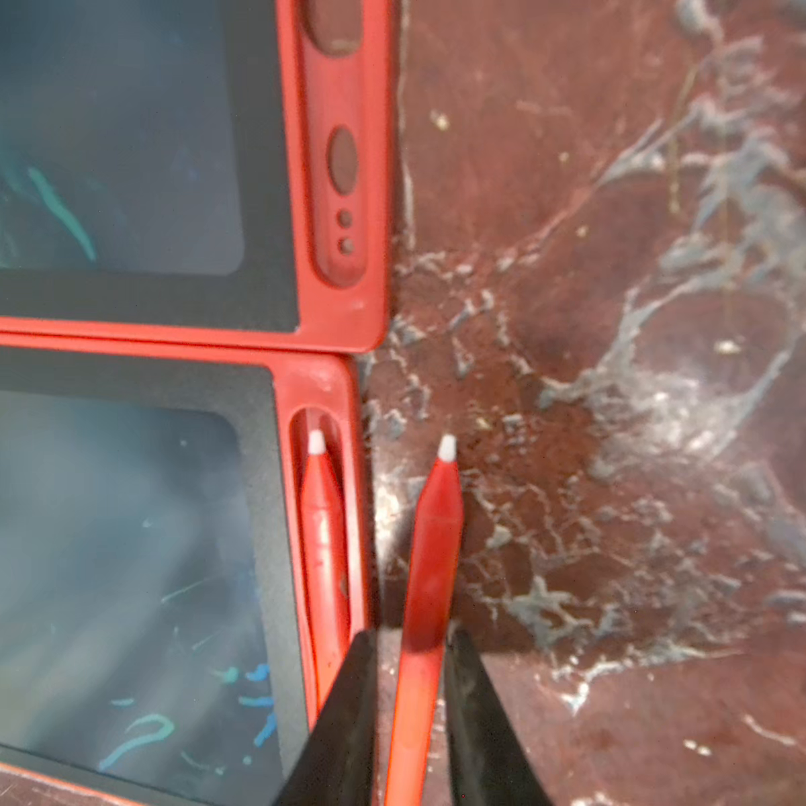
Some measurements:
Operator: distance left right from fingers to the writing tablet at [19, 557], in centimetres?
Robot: Left by 10.2 cm.
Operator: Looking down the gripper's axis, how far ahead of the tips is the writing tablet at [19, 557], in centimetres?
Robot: 2.4 cm.
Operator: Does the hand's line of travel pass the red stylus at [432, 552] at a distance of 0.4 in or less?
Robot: No.
